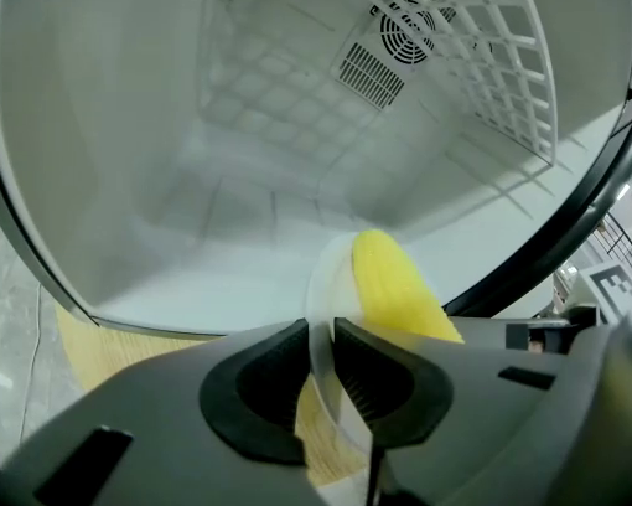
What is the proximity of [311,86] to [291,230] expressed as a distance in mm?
170

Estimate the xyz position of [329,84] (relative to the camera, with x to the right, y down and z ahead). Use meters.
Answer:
(0.014, -0.195, 0.167)

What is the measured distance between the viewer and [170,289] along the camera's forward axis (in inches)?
3.99

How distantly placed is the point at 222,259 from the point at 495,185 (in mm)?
331

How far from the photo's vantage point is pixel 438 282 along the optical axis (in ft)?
0.840

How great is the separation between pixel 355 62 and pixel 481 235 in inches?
10.82

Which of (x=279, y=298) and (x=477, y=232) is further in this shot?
(x=477, y=232)

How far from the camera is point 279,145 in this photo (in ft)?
0.707

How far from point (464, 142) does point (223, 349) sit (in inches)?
14.74

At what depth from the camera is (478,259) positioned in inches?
8.13

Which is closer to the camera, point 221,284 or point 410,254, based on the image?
point 221,284

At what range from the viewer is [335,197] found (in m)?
0.289

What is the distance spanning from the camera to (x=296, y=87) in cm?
16.4

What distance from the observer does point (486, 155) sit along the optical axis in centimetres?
18.9

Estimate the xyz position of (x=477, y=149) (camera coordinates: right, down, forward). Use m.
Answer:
(0.244, -0.149, 0.199)

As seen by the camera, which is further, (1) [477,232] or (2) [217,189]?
(1) [477,232]

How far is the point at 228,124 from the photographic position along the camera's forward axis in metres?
0.178
